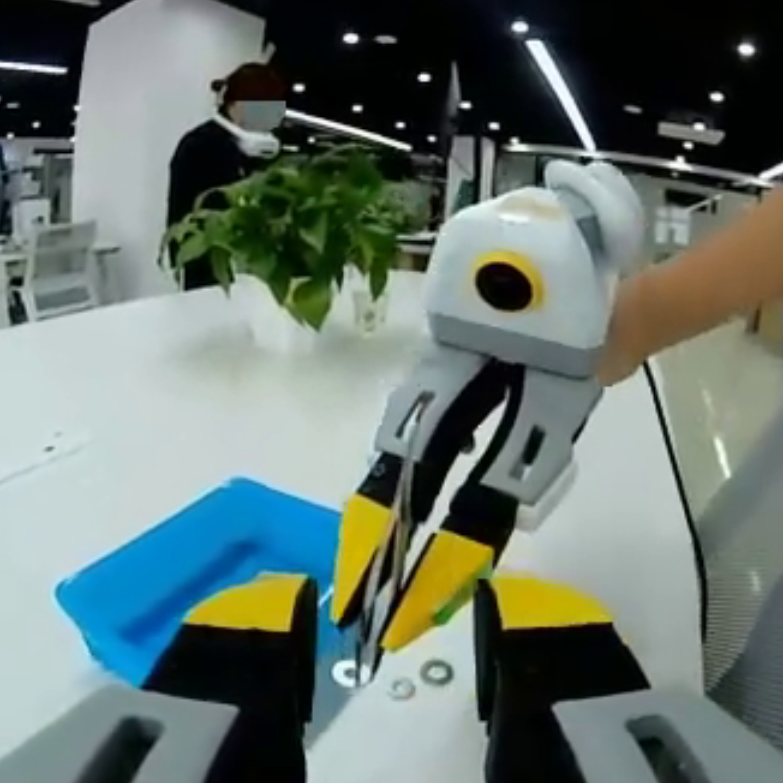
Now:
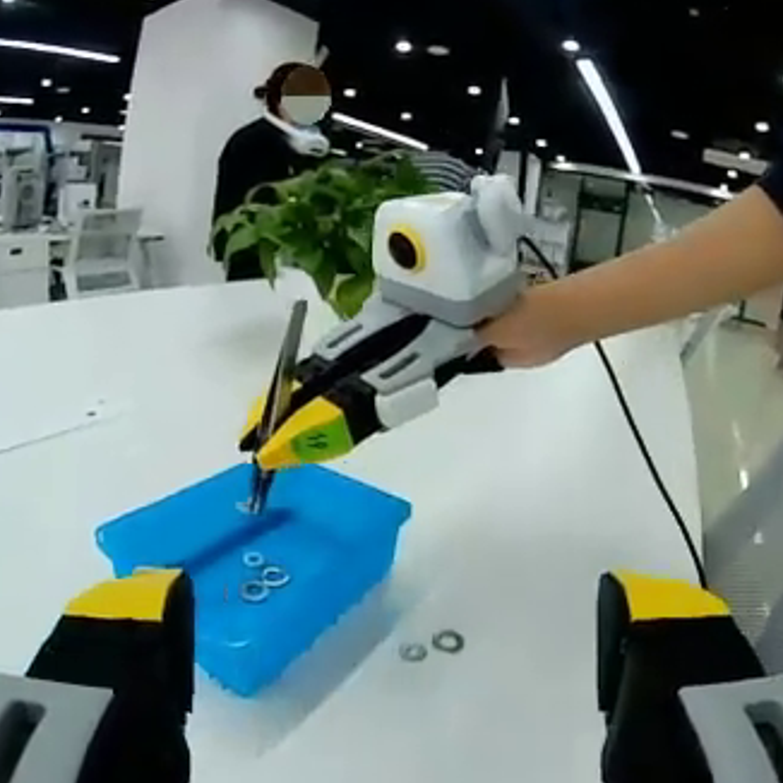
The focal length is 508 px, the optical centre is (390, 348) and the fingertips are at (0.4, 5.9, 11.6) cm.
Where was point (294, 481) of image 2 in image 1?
[258, 510]
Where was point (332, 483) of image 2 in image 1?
[298, 512]
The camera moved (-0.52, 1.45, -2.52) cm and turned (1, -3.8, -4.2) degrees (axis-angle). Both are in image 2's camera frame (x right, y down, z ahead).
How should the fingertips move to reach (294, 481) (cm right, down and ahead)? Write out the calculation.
Same point in image 1: (258, 510)
Lens distortion: too large to triangulate
Depth by eye ≈ 36.6 cm
Right of the camera ≈ -7.2 cm
Down from the camera ≈ 10.0 cm
Offset = (right, down, depth) - fingertips = (-7.2, 10.0, 36.6) - (0.4, 5.9, 11.6) = (-7.6, 4.1, 25.0) cm
Between the fingers? no
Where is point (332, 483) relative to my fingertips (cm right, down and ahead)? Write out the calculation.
Same point in image 1: (298, 512)
Lens distortion: too large to triangulate
Depth by eye ≈ 34.8 cm
Right of the camera ≈ -4.1 cm
Down from the camera ≈ 9.6 cm
Offset = (right, down, depth) - fingertips = (-4.1, 9.6, 34.8) - (0.4, 5.9, 11.6) = (-4.5, 3.7, 23.2) cm
Between the fingers? no
